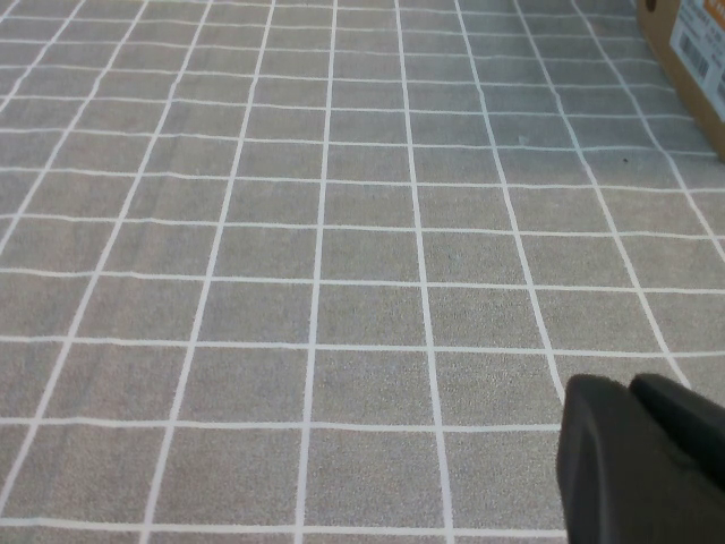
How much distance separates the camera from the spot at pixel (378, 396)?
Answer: 10.2 in
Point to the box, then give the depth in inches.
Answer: (690, 58), 16.9 in
